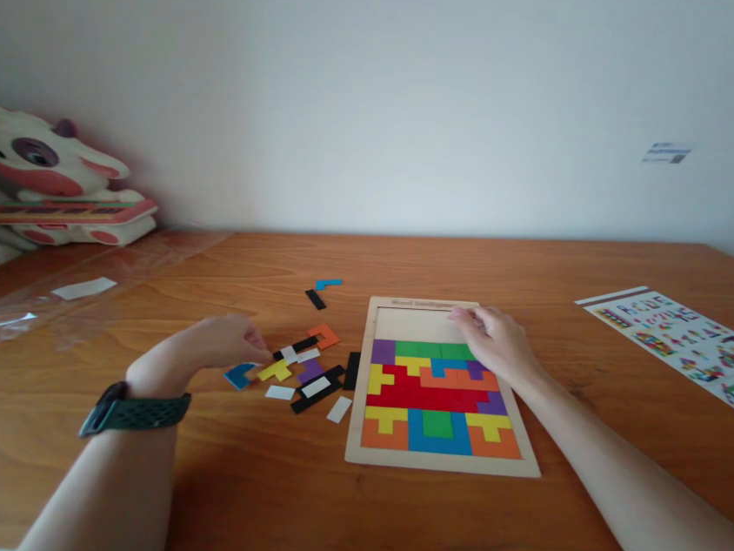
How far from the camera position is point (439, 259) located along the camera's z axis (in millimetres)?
561

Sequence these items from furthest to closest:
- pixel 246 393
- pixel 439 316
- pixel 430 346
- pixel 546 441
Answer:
pixel 439 316 → pixel 430 346 → pixel 246 393 → pixel 546 441

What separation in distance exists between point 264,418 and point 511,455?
0.249 m

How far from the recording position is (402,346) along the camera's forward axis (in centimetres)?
37.1

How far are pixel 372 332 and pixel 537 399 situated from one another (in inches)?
8.27

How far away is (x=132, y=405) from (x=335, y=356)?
200 millimetres

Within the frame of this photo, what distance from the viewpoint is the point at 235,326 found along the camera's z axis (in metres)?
0.308

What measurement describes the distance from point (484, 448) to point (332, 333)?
235 mm

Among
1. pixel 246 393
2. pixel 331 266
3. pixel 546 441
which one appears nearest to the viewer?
pixel 546 441

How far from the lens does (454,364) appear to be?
346 millimetres

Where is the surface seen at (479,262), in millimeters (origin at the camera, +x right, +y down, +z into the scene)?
(233, -35, 550)

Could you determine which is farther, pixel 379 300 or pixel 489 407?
pixel 379 300

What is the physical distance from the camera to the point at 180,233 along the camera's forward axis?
28.36 inches

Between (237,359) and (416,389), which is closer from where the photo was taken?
(237,359)

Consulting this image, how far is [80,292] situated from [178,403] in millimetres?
444

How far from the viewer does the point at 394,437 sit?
276mm

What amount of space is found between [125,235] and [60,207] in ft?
0.465

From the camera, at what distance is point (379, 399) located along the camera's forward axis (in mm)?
308

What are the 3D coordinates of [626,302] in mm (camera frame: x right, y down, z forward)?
(451, 63, 458)

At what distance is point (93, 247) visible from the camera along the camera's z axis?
2.112ft

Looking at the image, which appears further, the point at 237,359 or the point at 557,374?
the point at 557,374

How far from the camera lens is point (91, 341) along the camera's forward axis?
0.399 m

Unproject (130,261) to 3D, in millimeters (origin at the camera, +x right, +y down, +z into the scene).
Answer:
(-494, -40, 581)
